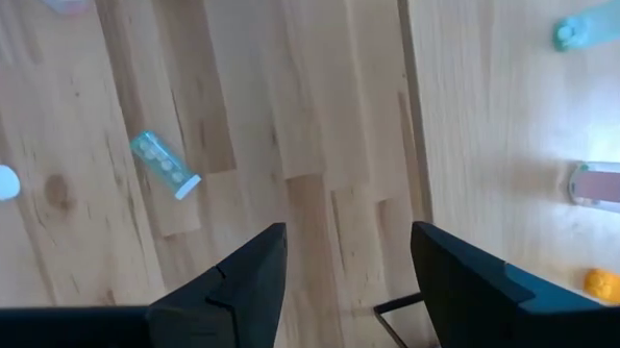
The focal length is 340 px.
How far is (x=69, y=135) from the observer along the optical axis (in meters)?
0.294

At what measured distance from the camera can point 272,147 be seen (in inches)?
13.17

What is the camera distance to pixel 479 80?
21.4cm

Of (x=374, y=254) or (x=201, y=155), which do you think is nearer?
(x=201, y=155)

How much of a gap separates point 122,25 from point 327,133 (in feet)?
0.672

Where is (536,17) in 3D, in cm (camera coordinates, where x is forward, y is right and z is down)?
(21.9, 15.1, -10.5)

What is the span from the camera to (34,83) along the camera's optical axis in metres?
0.285

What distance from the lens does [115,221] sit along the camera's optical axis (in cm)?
30.9

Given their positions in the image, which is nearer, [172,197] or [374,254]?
[172,197]

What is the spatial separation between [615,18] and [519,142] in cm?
8.5

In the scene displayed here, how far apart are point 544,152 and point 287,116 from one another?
0.219 metres

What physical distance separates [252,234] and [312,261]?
0.069m

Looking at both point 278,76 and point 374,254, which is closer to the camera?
point 278,76

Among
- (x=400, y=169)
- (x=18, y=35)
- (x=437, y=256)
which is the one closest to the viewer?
(x=437, y=256)

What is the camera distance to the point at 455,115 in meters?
0.213

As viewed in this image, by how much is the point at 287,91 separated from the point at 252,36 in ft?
0.191

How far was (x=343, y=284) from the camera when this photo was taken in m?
0.368

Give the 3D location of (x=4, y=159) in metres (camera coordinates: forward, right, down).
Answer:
(0.285, -0.250, -0.011)

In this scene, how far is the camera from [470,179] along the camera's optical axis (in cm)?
22.0

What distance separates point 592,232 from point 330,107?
9.68 inches

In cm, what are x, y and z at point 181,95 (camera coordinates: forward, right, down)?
(31.1, -11.6, -7.1)

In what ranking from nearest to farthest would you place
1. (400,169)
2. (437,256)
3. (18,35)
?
1. (437,256)
2. (18,35)
3. (400,169)

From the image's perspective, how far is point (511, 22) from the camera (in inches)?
8.48
